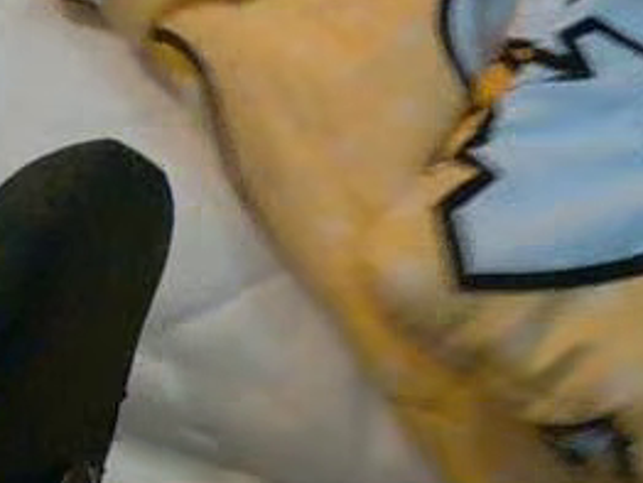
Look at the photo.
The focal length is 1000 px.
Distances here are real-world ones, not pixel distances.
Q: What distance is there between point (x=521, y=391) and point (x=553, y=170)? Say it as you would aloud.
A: six centimetres
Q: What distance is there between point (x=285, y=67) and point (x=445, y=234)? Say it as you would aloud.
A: fourteen centimetres
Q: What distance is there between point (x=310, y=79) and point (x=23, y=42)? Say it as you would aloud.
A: twenty-two centimetres
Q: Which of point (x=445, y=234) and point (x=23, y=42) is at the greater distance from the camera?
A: point (x=23, y=42)
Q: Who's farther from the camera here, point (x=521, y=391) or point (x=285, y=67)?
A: point (x=285, y=67)
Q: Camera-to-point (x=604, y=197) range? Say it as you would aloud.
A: twenty-seven centimetres
